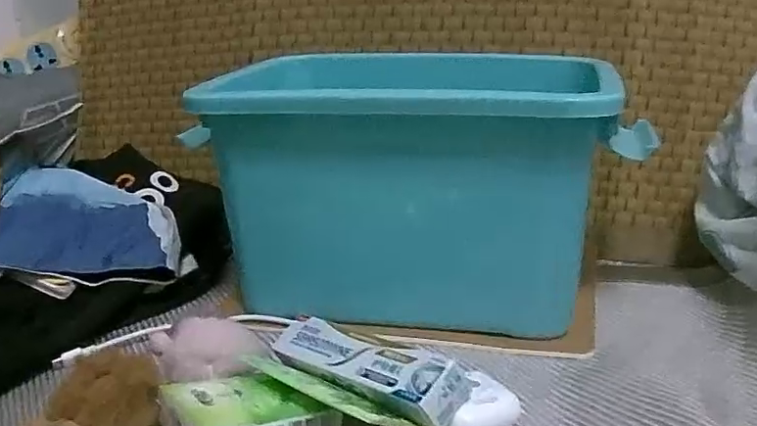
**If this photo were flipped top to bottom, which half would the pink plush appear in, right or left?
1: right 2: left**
2: left

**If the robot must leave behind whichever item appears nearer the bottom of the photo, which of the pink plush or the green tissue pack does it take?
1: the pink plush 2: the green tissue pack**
1: the pink plush

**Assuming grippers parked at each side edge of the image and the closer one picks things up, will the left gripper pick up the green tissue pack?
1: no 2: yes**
2: yes

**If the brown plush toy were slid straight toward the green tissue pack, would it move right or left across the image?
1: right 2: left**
1: right

